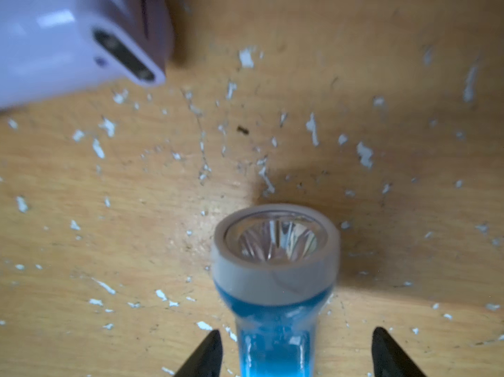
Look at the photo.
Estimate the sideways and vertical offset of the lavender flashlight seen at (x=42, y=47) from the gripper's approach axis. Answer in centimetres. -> Go 8.1 cm left and 9.7 cm up.
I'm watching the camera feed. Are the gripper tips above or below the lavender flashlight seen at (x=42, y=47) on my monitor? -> The gripper tips appear below the lavender flashlight seen at (x=42, y=47) in the picture.
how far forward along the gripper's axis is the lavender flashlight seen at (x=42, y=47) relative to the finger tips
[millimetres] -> Approx. 23 mm.
